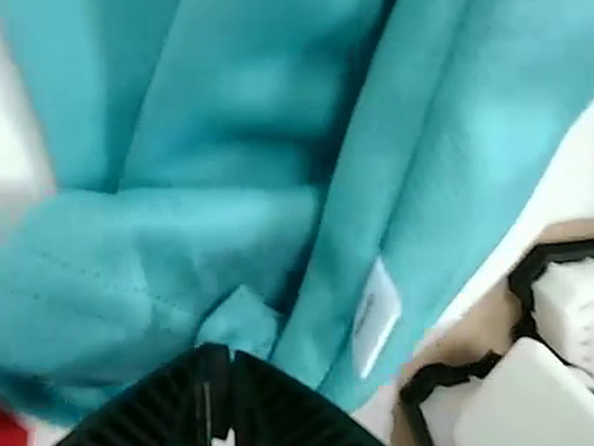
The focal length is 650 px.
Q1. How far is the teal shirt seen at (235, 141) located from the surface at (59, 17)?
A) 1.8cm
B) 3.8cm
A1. B

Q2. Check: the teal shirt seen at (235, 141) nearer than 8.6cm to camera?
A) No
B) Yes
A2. A

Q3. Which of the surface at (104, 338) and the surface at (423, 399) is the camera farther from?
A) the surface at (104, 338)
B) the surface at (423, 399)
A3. B

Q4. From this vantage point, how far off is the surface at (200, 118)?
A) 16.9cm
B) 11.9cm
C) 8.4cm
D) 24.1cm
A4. B

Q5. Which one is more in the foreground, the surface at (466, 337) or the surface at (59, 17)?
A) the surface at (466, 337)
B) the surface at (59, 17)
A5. B

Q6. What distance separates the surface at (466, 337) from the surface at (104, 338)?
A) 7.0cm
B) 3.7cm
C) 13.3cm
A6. C

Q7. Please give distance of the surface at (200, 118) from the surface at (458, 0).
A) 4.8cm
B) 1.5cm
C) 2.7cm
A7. A

